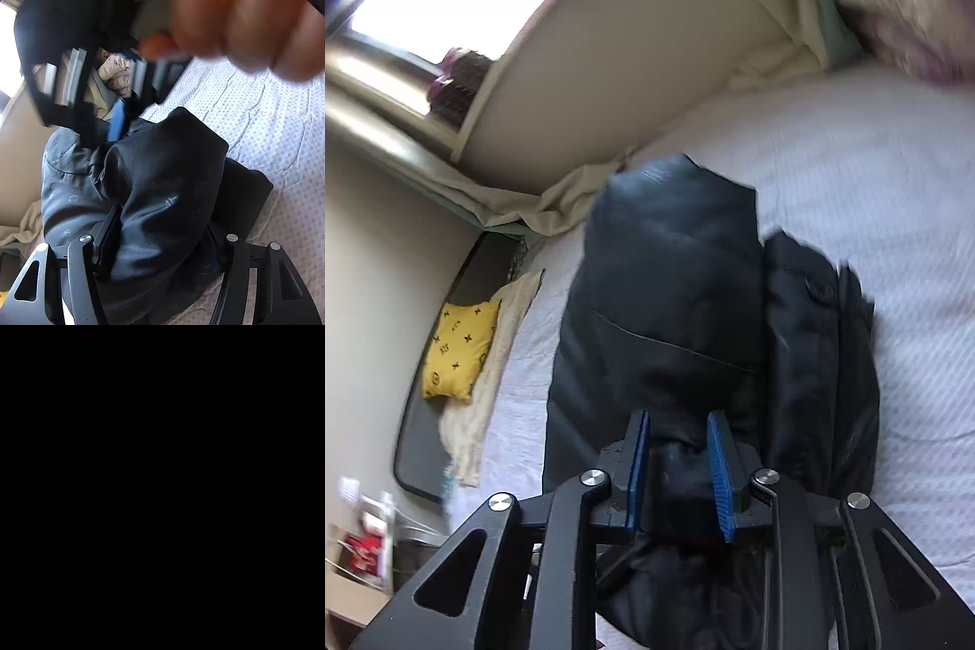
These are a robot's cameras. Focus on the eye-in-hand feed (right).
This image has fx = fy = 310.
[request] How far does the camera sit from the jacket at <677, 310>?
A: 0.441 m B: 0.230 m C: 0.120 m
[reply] C: 0.120 m
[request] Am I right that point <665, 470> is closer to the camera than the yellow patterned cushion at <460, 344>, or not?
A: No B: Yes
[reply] B: Yes
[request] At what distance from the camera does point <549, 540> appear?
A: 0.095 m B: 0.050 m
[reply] B: 0.050 m
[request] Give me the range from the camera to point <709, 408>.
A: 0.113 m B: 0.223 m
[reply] A: 0.113 m
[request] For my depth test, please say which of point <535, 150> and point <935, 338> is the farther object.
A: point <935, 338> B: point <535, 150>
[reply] B: point <535, 150>
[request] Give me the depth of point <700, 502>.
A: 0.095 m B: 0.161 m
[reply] A: 0.095 m
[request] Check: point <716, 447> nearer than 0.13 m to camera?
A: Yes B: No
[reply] A: Yes
